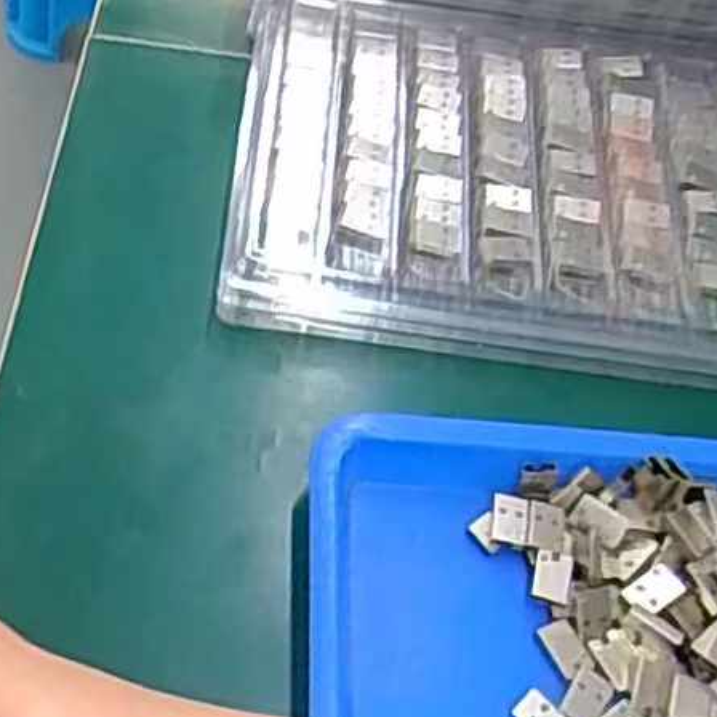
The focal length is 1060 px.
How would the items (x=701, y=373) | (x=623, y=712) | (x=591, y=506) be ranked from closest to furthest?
(x=623, y=712) < (x=591, y=506) < (x=701, y=373)

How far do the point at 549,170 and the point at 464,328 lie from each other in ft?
0.28

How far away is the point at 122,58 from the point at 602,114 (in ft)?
0.72

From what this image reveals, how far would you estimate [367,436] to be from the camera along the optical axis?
0.37 meters

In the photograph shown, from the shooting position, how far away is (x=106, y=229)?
43.4 cm

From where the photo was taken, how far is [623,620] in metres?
0.36

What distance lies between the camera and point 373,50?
1.565 feet

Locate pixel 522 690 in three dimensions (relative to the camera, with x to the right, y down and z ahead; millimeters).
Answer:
(51, 106, 347)

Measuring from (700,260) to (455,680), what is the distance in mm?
197

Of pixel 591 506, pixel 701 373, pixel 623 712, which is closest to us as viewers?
pixel 623 712

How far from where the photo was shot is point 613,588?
364mm

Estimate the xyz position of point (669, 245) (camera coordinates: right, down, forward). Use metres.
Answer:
(0.121, -0.044, 0.439)

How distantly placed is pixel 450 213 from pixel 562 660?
0.17 meters

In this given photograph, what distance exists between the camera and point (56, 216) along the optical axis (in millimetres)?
430

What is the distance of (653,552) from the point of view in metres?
0.37

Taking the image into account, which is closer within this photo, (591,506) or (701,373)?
(591,506)

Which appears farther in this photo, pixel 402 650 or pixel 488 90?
pixel 488 90

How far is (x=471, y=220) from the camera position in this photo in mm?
428

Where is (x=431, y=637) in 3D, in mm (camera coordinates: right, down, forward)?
(23, 92, 352)

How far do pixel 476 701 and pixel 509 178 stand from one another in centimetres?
21.0

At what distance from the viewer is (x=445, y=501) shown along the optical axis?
37.7 cm

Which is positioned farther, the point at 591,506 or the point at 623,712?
the point at 591,506

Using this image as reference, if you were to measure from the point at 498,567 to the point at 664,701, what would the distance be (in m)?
0.07
